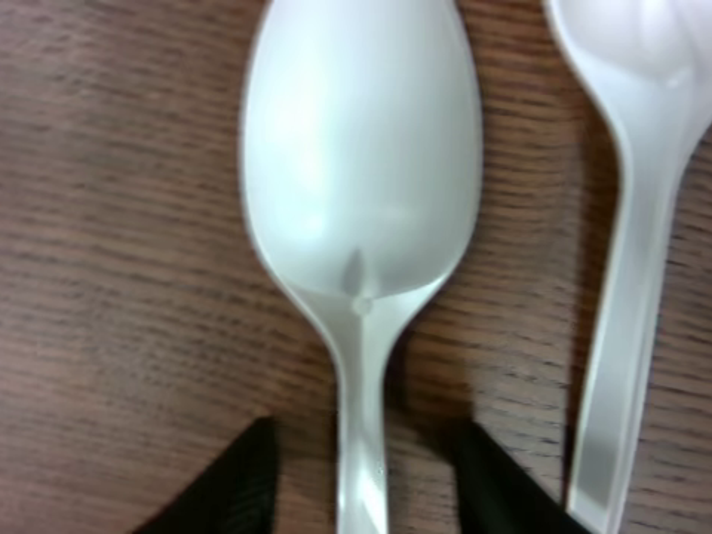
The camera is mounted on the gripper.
**What distance separates the spot at pixel (x=198, y=238) from the camera? [inches]**
3.4 inches

**Find the distance between the spot at pixel (x=703, y=209) and the camera. [inches]**
3.1 inches

**Tell me the distance from the camera to the spot at pixel (x=585, y=414). [inches]**
3.7 inches

**The spot at pixel (x=530, y=150) nearer to the lens than the spot at pixel (x=353, y=512)? Answer yes or no.**
yes

**So how far away from us is the spot at pixel (x=438, y=364) in this picture? [inches]**
3.6 inches

**I'd like to know the distance between the spot at pixel (x=438, y=364) and the spot at pixel (x=585, y=414). [inches]**
1.2 inches

